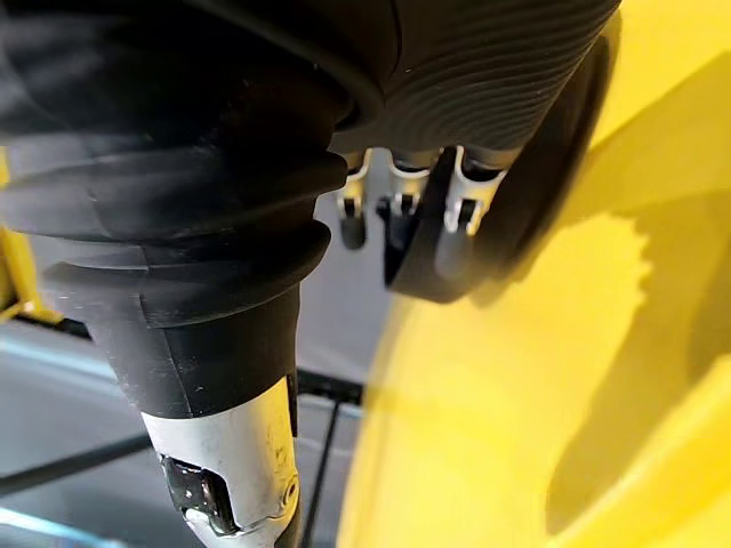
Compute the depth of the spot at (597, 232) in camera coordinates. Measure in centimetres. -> about 11.9 cm
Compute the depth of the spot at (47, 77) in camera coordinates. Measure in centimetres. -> about 3.3 cm
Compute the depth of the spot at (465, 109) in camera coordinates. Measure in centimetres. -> about 7.2 cm
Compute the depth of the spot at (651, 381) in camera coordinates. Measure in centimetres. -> about 8.3 cm
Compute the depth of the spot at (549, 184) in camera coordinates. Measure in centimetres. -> about 14.5 cm
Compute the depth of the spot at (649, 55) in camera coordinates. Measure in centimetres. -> about 11.7 cm
